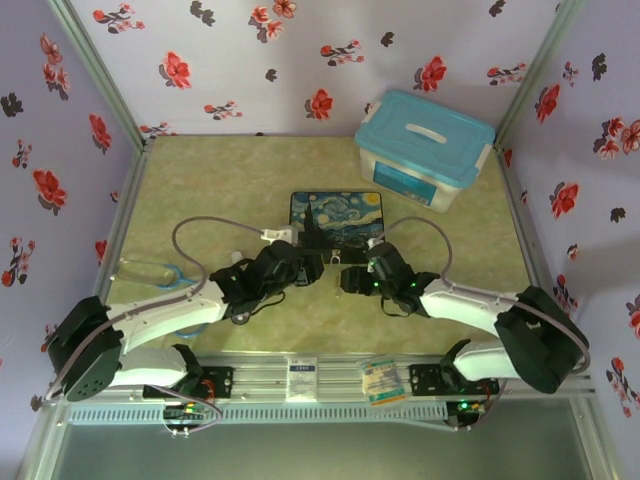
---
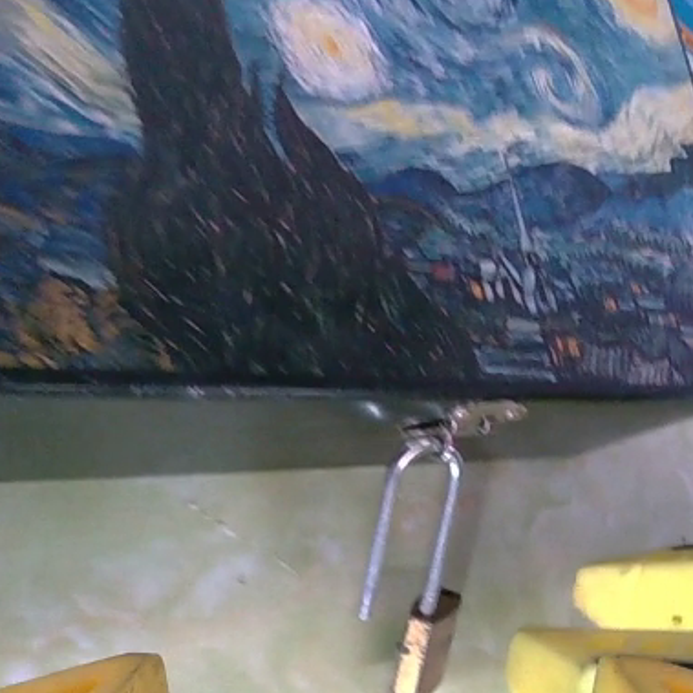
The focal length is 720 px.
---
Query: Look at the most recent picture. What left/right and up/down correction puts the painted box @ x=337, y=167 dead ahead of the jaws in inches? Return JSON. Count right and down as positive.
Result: {"right_in": -0.4, "down_in": -1.7}
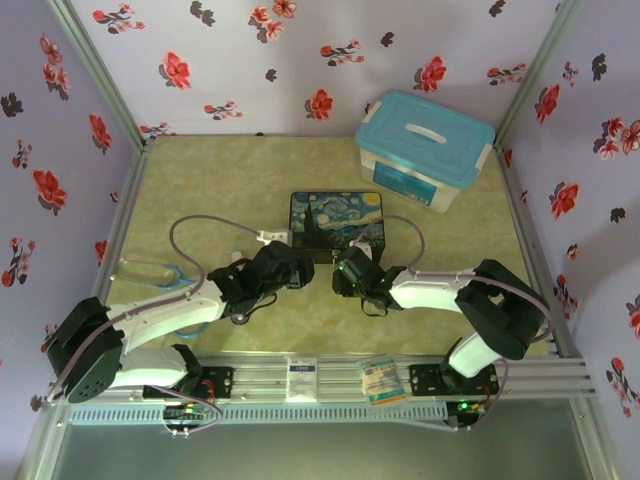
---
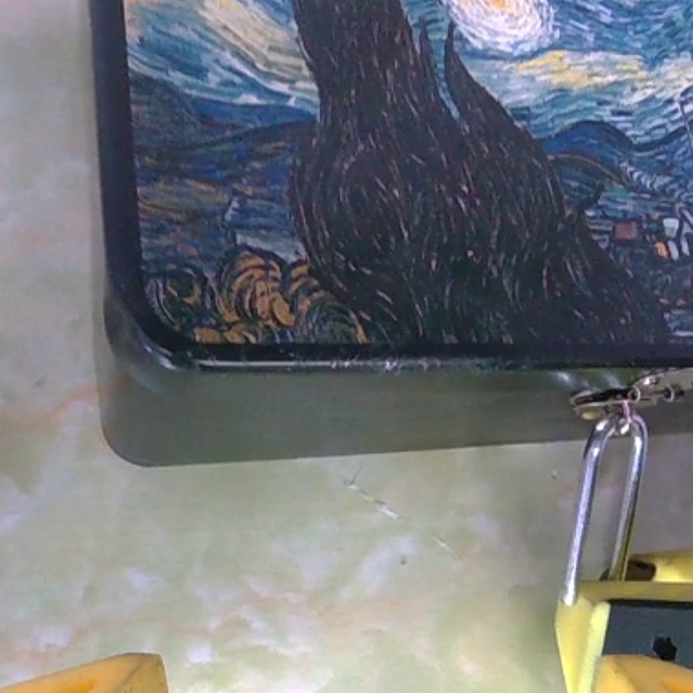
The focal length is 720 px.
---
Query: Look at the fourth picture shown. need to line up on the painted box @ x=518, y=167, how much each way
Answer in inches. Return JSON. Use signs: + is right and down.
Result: {"right_in": 1.1, "down_in": -1.8}
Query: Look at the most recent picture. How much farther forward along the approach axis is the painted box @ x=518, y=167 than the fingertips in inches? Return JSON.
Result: {"estimate_in": 3.6}
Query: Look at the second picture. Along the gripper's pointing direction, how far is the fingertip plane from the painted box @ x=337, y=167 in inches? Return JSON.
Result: {"estimate_in": 4.1}
